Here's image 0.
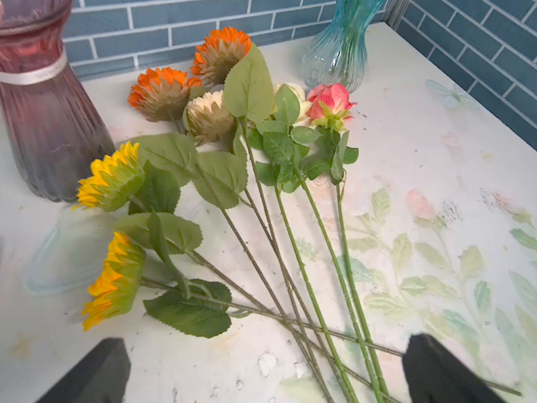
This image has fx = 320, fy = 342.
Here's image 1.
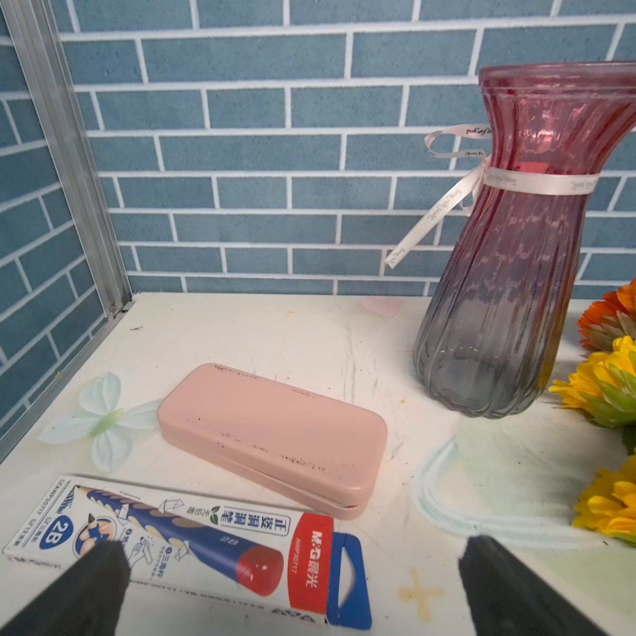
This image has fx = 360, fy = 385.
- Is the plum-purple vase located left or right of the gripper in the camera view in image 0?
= left
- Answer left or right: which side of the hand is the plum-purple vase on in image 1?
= right
